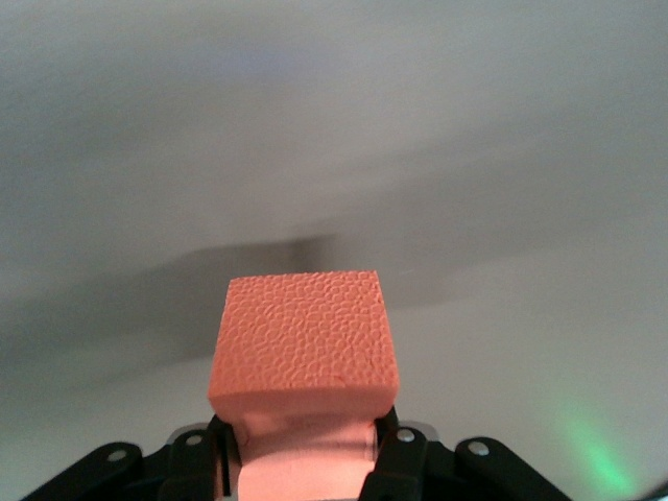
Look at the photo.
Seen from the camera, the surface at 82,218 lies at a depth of 20.3 cm.
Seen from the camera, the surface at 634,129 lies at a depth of 21.1 cm.
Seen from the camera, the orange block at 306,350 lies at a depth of 12.6 cm.
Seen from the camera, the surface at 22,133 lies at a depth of 17.8 cm.
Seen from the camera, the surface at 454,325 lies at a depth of 27.8 cm.
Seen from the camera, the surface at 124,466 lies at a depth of 10.2 cm.
